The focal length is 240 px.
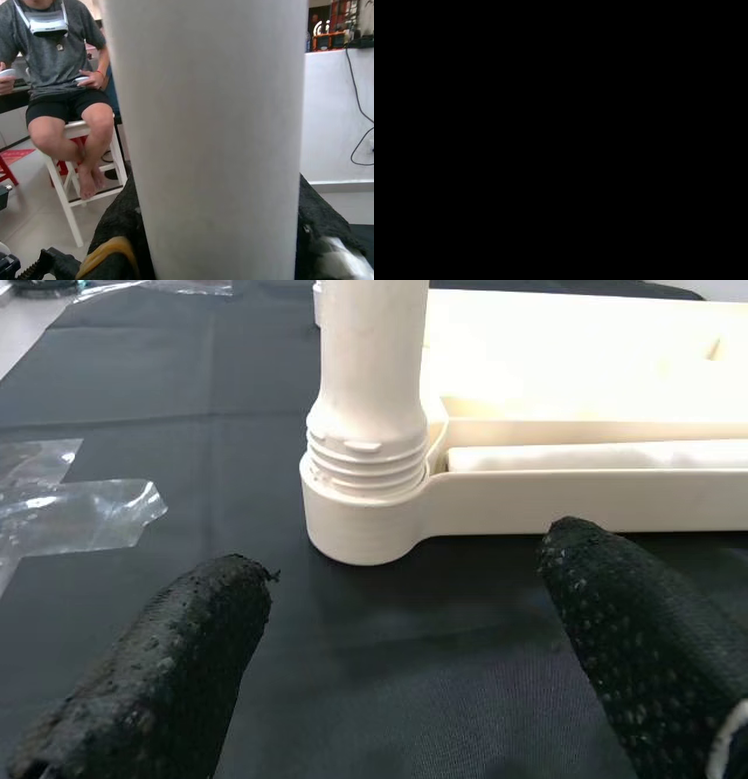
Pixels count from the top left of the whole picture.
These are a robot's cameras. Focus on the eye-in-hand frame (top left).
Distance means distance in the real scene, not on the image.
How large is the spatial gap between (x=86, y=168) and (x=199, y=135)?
131.1 centimetres

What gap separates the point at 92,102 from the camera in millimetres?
1185

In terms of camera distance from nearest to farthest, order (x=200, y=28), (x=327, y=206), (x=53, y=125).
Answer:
(x=200, y=28) → (x=327, y=206) → (x=53, y=125)

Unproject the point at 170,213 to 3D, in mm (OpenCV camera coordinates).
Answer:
(-4, 20, 60)

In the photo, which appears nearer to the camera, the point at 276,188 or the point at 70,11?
the point at 276,188

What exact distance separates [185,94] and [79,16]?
52.20 inches

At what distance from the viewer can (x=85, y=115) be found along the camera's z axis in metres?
1.149

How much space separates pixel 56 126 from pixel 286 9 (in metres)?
1.187

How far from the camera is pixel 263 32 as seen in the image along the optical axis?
47mm

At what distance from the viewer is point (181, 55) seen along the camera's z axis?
0.157ft

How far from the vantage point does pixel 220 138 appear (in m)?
0.053

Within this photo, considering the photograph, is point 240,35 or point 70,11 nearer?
point 240,35

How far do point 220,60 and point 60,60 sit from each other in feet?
4.300

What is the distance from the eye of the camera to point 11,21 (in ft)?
3.368

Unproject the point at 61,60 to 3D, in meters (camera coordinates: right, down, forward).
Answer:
(-0.598, -0.360, 1.159)

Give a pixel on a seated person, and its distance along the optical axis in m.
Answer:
(65, 87), 1.194 m

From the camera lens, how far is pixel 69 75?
1197 millimetres

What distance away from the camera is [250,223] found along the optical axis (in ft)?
0.189
